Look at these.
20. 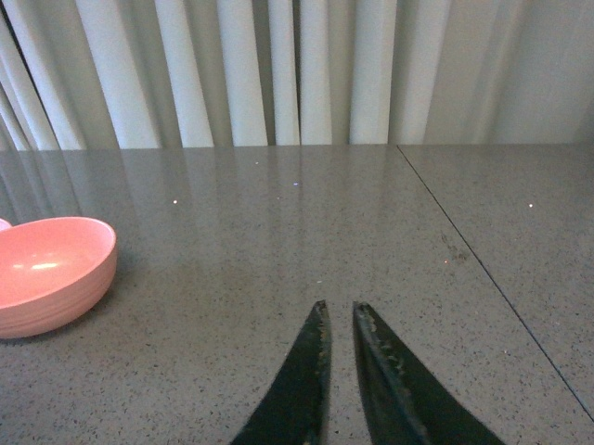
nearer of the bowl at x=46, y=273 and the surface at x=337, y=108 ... The bowl at x=46, y=273.
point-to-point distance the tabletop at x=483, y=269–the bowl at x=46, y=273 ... 0.435 meters.
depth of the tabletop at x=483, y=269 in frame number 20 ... 0.373 meters.
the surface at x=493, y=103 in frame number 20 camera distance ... 0.719 meters.
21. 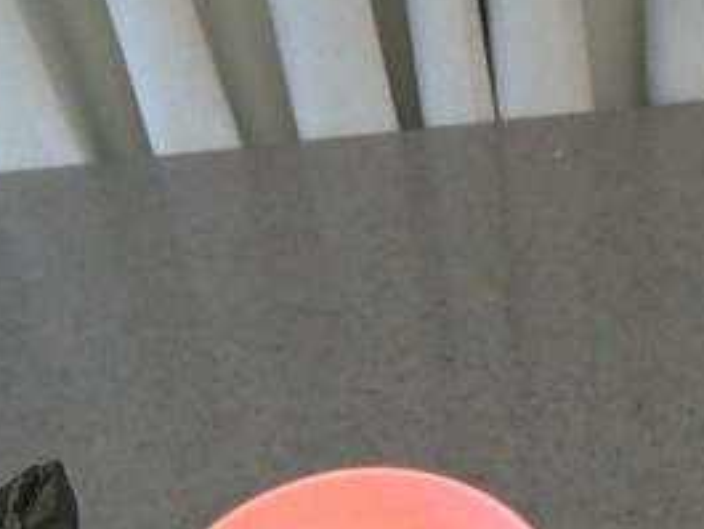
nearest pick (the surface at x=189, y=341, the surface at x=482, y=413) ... The surface at x=482, y=413.
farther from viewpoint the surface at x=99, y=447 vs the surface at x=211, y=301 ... The surface at x=211, y=301.
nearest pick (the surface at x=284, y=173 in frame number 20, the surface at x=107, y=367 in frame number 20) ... The surface at x=107, y=367 in frame number 20.
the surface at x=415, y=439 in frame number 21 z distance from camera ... 0.455 meters.
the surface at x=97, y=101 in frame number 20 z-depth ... 0.716 meters.
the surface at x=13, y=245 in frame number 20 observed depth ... 0.351 meters.
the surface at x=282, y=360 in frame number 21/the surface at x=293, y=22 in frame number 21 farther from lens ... The surface at x=293, y=22 in frame number 21.
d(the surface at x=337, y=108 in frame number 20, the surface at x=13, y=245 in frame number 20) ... 0.553 meters.
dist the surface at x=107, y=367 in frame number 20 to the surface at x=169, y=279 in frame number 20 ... 0.106 meters.
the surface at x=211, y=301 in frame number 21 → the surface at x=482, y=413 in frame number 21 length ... 0.175 meters.
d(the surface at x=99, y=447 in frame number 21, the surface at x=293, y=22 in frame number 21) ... 0.305 meters.
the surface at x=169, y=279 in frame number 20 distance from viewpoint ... 0.367 meters.
